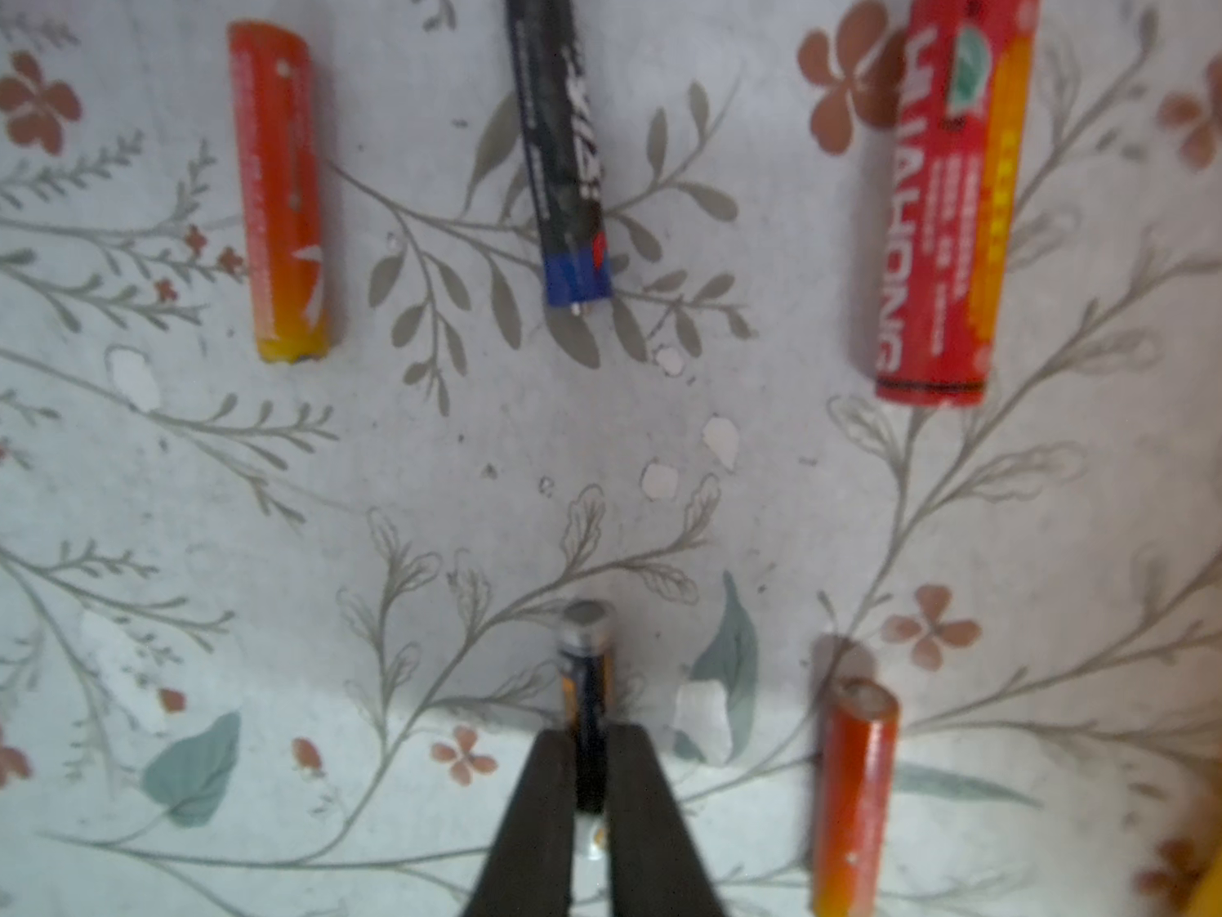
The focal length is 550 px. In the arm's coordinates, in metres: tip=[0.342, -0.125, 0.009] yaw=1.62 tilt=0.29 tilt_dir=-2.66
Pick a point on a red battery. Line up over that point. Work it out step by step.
Red battery: at (978, 11)
Where the gripper would land: (606, 754)
Error right in the picture ≈ 0.044 m
Error up in the picture ≈ 0.101 m
Picture right, in the arm's axes = (cos(yaw), sin(yaw)) = (cos(1.62), sin(1.62)) = (-0.049, 0.999)
Picture up, in the arm's axes = (-sin(yaw), cos(yaw)) = (-0.999, -0.049)
Move = error right × picture right + error up × picture up = 0.044 × (-0.049, 0.999) + 0.101 × (-0.999, -0.049) = (-0.103, 0.039) m
New position = tip + move = (0.342, -0.125) + (-0.103, 0.039) = (0.239, -0.086) m
Distance to move = √((-0.103)² + 0.039²) = 0.110 m
Lined up to begin with (within 0.02 m)? 0.110 ≥ 0.02, so no
